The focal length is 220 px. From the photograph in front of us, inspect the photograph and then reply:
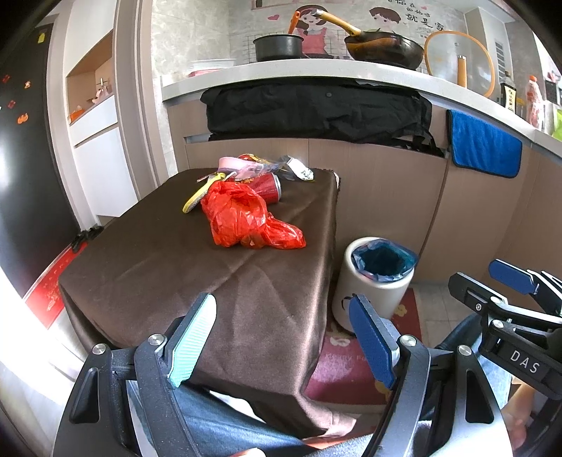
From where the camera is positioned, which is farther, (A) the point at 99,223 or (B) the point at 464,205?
(A) the point at 99,223

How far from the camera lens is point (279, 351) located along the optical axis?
0.196 meters

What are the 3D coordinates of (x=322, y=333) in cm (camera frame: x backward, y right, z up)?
(-25.9, 5.4, -12.5)

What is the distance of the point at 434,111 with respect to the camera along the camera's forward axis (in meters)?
0.410

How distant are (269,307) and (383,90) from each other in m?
0.586

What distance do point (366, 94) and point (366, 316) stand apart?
57.2 cm

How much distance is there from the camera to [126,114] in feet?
1.629

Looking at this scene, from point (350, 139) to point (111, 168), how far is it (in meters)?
1.382

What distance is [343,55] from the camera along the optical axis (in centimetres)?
74.7

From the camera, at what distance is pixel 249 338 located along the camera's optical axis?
0.207 metres

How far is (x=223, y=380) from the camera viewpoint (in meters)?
0.172

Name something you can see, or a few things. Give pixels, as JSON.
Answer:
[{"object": "blue towel", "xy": [485, 144]}]

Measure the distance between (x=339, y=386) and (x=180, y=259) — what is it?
23.44 inches

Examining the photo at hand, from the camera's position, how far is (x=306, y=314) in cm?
23.3

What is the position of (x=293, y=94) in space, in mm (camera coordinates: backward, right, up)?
(-490, 32, 383)

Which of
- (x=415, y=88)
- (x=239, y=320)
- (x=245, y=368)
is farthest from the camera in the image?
(x=415, y=88)

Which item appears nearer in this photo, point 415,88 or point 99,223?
point 415,88

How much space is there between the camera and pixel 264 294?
0.256 meters
